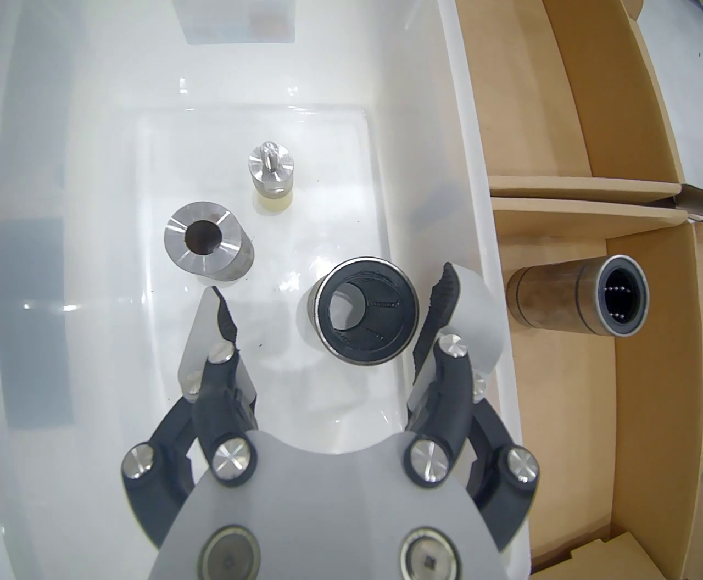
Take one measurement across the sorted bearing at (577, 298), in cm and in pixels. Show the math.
Physical span ≈ 4.8 cm
Edge pixels: (577, 260), (577, 333)
Span in the image = 333 - 260 = 73 px
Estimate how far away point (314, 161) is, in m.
0.199
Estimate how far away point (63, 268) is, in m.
0.153
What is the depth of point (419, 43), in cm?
13.1
